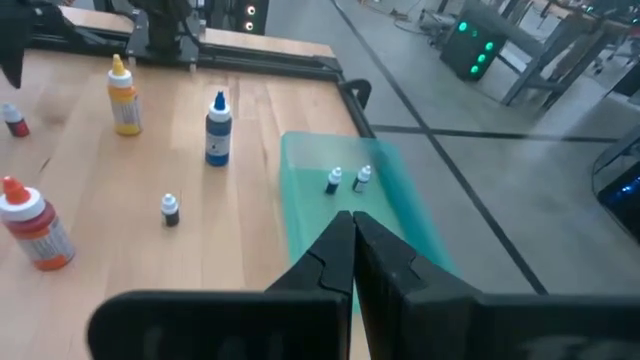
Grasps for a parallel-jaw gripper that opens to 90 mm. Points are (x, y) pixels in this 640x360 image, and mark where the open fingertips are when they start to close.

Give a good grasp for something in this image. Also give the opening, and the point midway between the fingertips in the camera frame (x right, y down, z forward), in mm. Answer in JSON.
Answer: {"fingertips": [[197, 116], [240, 112]], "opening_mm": 58, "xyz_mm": [-133, -87, 436]}

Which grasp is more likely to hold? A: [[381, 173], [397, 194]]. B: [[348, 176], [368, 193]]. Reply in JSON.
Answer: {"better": "B", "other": "misses"}

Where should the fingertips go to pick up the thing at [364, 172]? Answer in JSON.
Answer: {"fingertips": [[349, 178], [371, 189]]}

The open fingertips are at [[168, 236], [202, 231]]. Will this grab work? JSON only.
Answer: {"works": false, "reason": "misses"}

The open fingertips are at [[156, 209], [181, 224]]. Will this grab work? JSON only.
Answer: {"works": true}

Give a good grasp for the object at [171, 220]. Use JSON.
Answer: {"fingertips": [[153, 218], [187, 213]]}

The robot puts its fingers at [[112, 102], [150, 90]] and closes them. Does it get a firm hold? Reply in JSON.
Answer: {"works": false, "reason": "misses"}

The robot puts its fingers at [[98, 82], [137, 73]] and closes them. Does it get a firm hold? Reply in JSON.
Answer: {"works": true}

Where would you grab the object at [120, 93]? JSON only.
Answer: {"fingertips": [[88, 80], [150, 80]]}

